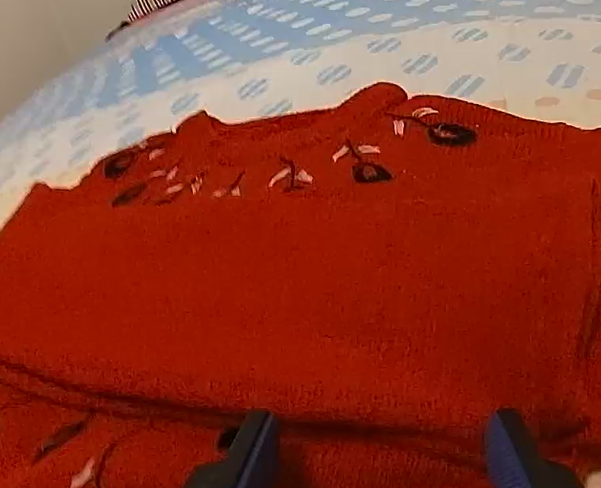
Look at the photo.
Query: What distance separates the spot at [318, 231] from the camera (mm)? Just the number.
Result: 194
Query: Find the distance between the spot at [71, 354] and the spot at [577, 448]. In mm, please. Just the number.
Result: 181
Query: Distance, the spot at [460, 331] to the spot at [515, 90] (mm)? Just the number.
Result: 208
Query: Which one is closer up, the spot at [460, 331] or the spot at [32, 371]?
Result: spot at [460, 331]
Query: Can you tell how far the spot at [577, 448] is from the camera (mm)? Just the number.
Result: 98
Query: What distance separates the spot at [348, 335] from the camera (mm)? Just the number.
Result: 144
